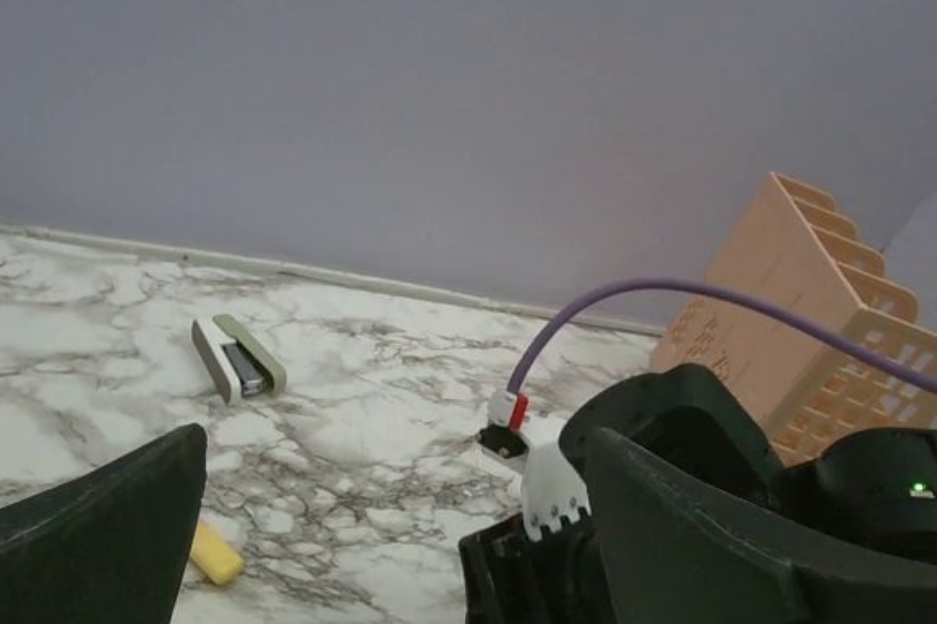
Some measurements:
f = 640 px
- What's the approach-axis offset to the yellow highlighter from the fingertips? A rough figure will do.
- approx. 4 inches
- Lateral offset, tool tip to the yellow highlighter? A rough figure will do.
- 5 inches to the left
